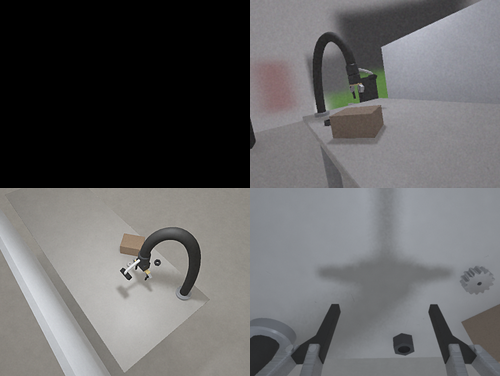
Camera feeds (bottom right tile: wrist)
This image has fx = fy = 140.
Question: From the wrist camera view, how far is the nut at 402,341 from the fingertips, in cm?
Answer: Approximately 17.1 centimeters.

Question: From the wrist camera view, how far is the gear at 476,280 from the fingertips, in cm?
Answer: Approximately 14.6 centimeters.

